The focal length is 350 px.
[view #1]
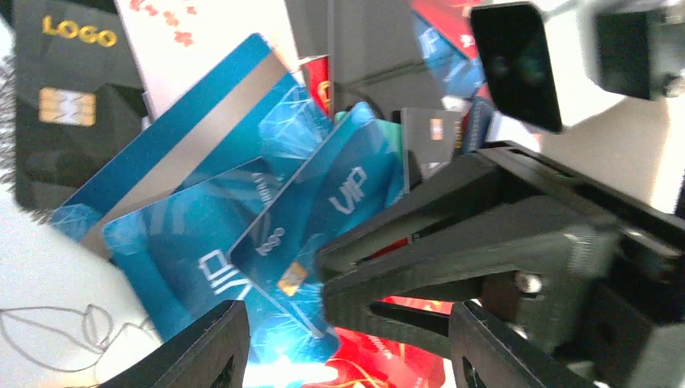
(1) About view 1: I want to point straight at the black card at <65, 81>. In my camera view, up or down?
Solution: Up
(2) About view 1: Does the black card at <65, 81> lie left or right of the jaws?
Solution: Left
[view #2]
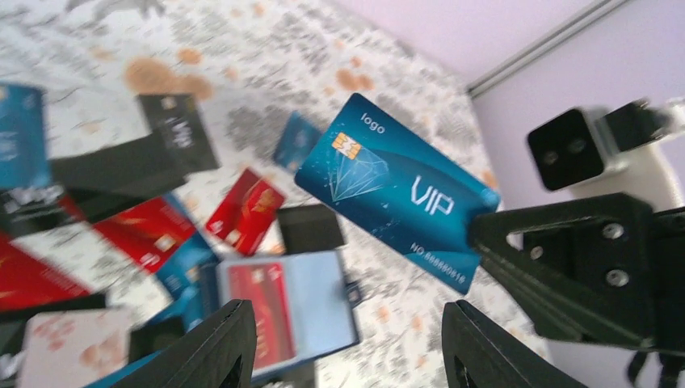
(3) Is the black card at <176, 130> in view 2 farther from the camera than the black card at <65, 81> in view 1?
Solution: Yes
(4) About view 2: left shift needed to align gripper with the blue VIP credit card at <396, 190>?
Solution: No
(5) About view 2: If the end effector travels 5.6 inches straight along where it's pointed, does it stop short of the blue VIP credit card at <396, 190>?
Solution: No
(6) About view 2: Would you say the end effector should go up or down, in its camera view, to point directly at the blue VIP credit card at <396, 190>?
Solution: Up
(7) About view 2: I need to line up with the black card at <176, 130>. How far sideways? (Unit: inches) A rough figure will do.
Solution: Left: 6 inches
